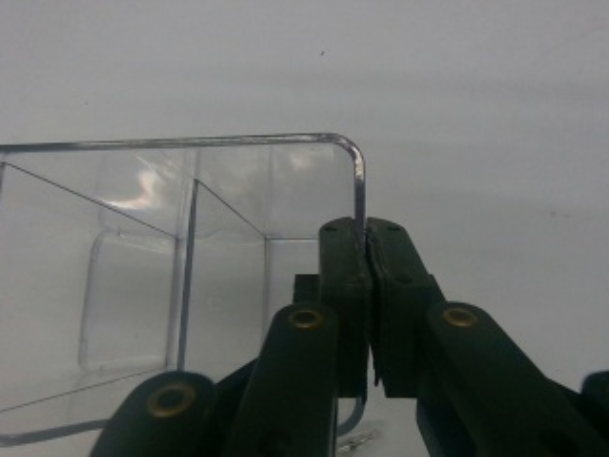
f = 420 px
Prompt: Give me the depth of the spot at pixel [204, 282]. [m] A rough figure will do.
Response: 0.19 m

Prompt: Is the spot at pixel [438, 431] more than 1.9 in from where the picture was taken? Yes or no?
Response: yes

